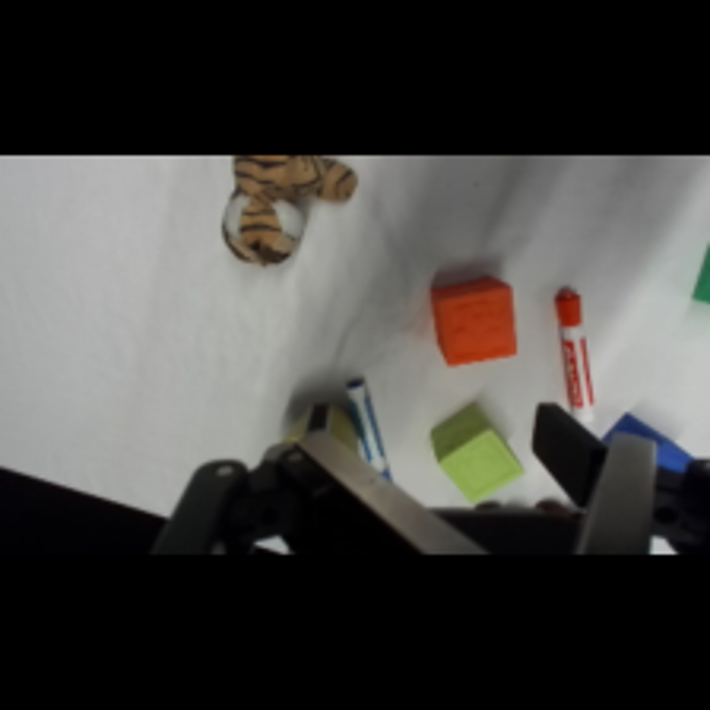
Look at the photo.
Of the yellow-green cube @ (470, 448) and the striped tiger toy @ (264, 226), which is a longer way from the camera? The yellow-green cube sits farther back.
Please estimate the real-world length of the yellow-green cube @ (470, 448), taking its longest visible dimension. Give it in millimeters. I'd say 74 mm.
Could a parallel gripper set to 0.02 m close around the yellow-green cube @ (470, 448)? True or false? False
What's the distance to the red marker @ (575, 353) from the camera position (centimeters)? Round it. Its depth is about 34 cm.
